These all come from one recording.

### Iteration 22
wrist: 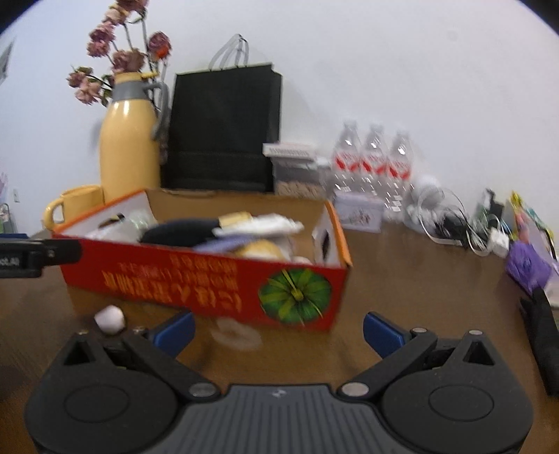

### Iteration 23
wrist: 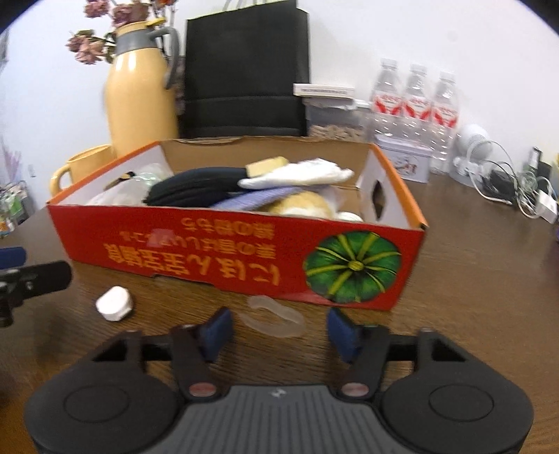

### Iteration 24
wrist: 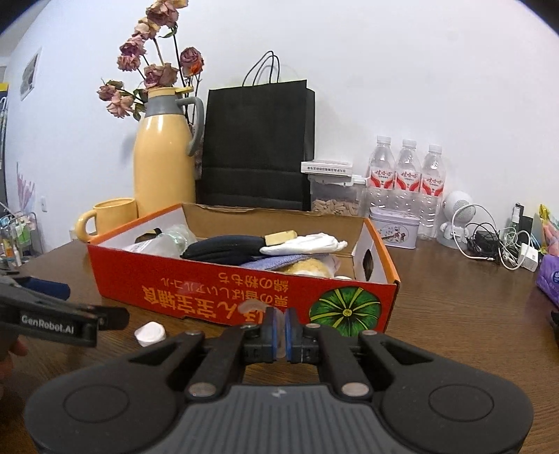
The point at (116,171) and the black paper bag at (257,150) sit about 64.8 cm from each other.
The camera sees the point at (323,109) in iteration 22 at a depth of 55.1 cm.
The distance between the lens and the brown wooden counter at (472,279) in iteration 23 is 19.9 cm.
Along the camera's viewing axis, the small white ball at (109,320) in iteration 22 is 19.1 cm out.
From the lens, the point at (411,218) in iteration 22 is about 56.6 cm away.
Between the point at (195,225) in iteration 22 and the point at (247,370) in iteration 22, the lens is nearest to the point at (247,370) in iteration 22.
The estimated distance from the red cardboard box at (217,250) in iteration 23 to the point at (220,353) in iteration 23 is 6.6 cm.
